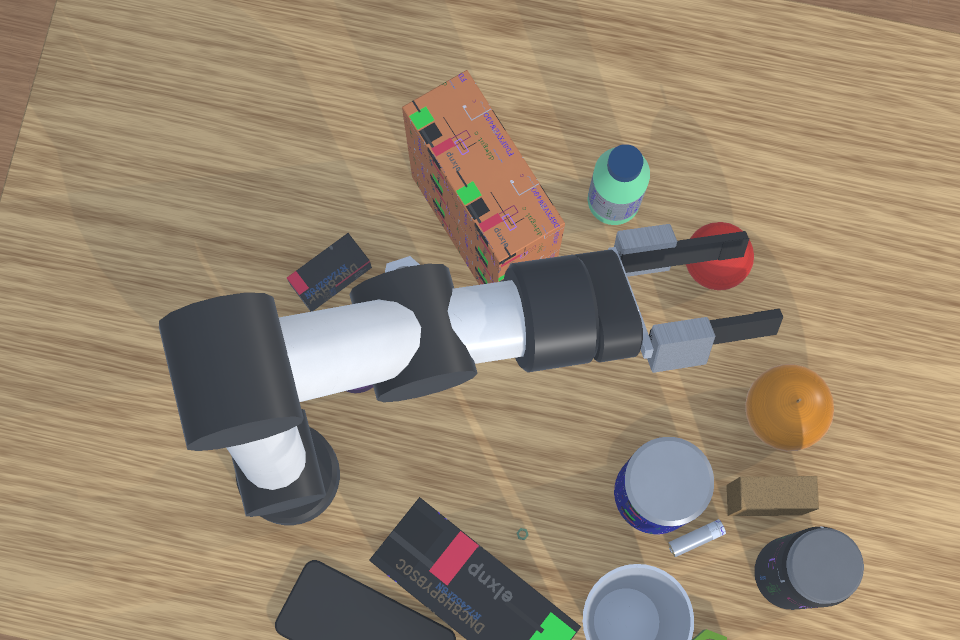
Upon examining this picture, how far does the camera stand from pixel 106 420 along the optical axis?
1381 millimetres

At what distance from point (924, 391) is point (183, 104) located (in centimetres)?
73.5

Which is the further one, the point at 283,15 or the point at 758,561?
the point at 283,15

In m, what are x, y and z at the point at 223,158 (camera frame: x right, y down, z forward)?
(-0.240, -0.151, 1.431)

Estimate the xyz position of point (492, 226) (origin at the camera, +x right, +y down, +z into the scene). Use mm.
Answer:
(10, -74, 1217)

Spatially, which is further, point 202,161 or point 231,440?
point 202,161

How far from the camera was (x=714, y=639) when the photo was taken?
4.351ft

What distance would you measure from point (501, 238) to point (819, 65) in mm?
423

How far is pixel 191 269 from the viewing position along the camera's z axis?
141.0 centimetres

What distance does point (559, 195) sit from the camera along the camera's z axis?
142.4 centimetres

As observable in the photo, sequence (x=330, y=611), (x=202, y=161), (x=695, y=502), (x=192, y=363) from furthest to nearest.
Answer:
(x=202, y=161), (x=330, y=611), (x=695, y=502), (x=192, y=363)

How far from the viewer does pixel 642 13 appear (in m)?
1.461

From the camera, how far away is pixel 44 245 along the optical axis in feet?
4.640

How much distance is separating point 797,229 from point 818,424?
200 millimetres

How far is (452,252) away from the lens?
4.636ft

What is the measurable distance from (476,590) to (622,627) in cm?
24.0

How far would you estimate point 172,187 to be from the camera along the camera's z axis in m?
1.426
